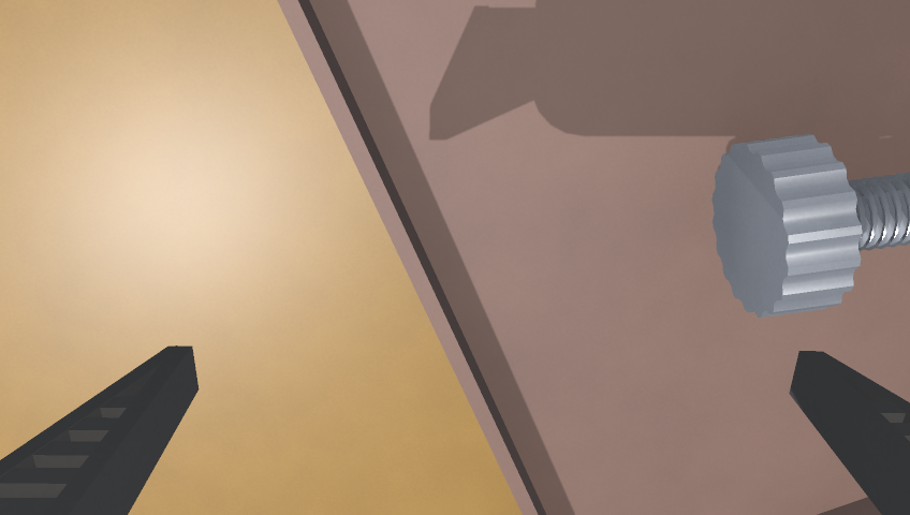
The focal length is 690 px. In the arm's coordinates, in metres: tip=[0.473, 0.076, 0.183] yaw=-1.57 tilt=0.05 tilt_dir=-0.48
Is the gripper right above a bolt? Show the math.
Bolt: pixel (800, 223)
Where the gripper would land: (467, 214)
Offset right in the image: about 0.078 m
Offset up in the image: about 0.012 m
Image right, in the arm's axes = (cos(yaw), sin(yaw)) = (cos(-1.57), sin(-1.57)) = (0.001, -1.000)
Image up, in the arm's axes = (-sin(yaw), cos(yaw)) = (1.000, 0.001)
Move = offset right * image right + offset up * image up = 0.078 * (0.001, -1.000) + 0.012 * (1.000, 0.001) = (0.012, -0.078) m
Goal = tip + move = (0.473, 0.076) + (0.012, -0.078) = (0.485, -0.002) m
Distance to move = sqrt(0.012^2 + (-0.078)^2) = 0.079 m
Lined up (within 0.02 m)? 0.079 >= 0.02, so no
